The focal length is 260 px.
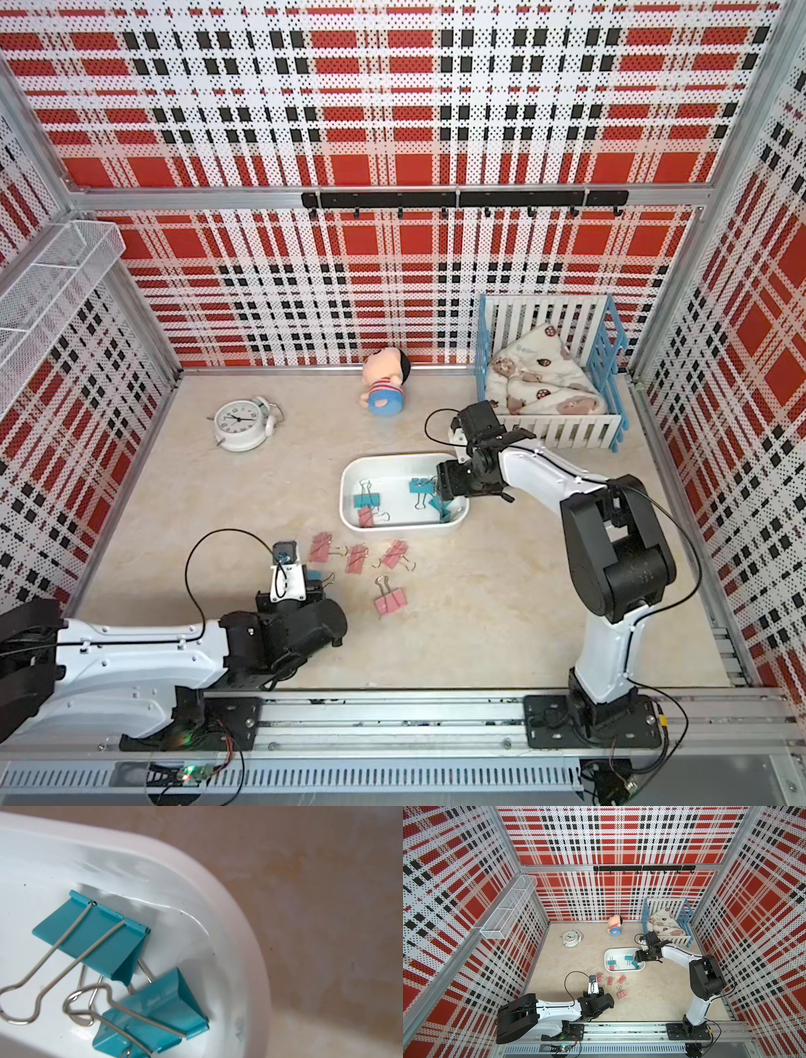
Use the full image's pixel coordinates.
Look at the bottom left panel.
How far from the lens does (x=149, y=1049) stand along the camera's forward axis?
5.58 inches

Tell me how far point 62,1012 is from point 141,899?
0.280 feet

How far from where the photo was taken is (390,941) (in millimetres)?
139

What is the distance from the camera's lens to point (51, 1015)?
0.512 ft

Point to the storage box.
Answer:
[254, 966]

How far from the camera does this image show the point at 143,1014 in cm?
13.6

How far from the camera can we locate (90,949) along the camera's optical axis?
0.436 feet

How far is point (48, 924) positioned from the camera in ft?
0.451

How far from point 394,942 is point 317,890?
0.135 feet

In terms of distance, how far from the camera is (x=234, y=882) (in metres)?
0.145

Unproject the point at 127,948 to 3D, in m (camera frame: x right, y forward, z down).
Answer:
(-0.040, 0.135, 0.008)

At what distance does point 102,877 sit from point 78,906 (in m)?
0.023

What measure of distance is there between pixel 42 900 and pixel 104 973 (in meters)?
0.067

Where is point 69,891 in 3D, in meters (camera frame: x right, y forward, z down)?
(-0.080, 0.150, -0.023)

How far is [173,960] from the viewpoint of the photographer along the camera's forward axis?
0.146 m
